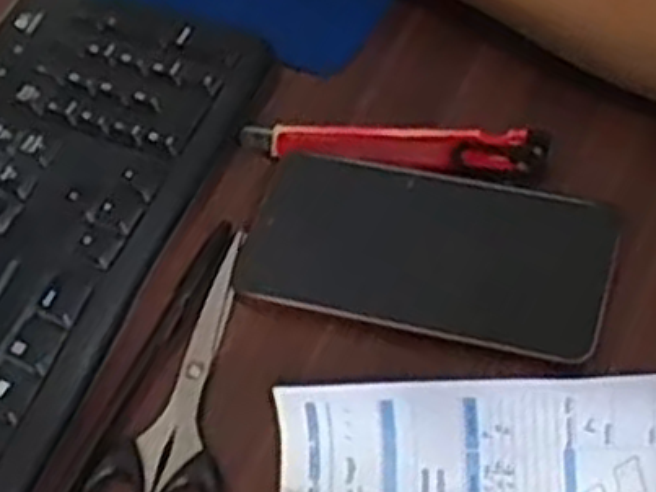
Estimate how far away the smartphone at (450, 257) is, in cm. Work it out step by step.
Edge pixels: (252, 219), (610, 290)
Actual span across the view: about 16.1 cm
Span in the image = sqrt((610 - 252)^2 + (290 - 219)^2) = 365 px
Focal length: about 1100 px
Distance = focal length * actual span / span in the image = 1100 * 16.1 / 365 = 48.5 cm
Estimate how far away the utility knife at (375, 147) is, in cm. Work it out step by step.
Edge pixels: (242, 143), (548, 147)
Actual span across the view: about 14.2 cm
Span in the image = sqrt((548 - 242)^2 + (147 - 143)^2) = 306 px
Distance = focal length * actual span / span in the image = 1100 * 14.2 / 306 = 51.0 cm
